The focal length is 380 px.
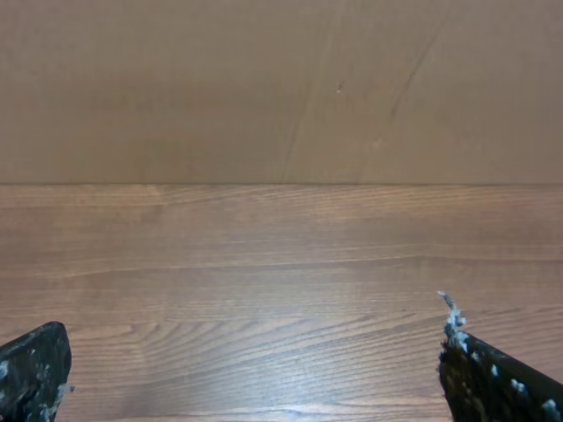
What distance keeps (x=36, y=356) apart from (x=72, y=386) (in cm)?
51.9

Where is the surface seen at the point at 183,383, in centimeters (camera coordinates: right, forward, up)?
(-13.7, 52.1, -24.1)

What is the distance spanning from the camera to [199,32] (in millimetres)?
450

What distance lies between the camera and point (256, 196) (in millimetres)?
706

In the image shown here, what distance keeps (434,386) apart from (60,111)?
67.8 cm

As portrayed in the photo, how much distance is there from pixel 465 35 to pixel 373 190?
321 millimetres

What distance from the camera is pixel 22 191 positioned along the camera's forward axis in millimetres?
635

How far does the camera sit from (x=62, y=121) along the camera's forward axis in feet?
1.772

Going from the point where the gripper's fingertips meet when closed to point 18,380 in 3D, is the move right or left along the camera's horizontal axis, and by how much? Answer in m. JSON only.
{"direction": "left", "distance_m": 0.046}

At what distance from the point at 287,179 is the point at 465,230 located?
34.8 centimetres

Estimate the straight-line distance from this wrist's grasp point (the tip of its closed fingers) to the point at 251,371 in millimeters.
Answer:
492

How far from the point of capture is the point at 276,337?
0.576 meters

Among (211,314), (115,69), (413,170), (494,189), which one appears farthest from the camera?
(494,189)

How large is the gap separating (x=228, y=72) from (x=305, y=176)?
27.1 cm

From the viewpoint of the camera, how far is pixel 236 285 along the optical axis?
60.9 cm

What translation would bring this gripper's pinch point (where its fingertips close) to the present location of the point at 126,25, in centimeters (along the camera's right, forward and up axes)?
(-17.5, 33.7, 25.1)

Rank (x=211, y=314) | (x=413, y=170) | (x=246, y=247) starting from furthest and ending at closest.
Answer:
(x=413, y=170) > (x=246, y=247) > (x=211, y=314)

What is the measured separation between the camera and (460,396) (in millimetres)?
89

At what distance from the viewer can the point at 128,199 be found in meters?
0.660

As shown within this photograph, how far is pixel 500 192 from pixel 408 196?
20.2 centimetres

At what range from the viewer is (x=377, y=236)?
69.9cm

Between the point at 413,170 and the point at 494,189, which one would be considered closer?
the point at 413,170

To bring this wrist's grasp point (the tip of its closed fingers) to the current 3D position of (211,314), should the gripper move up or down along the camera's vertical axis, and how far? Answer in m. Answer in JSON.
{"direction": "down", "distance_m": 0.125}

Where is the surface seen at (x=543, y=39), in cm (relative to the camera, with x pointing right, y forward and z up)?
(34.4, 51.7, 22.6)

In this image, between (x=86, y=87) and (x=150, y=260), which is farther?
(x=150, y=260)

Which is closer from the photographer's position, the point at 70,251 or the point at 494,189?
the point at 70,251

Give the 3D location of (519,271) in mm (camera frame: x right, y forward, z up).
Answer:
(427, 706, -109)
